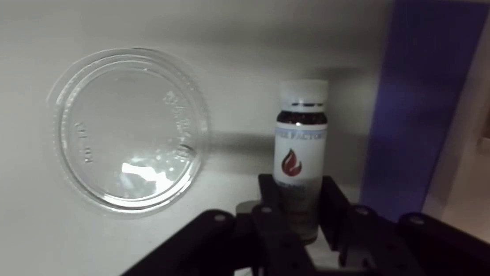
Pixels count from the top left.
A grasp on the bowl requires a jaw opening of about 12 cm.
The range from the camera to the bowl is 24 cm.
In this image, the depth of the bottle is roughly 15 cm.
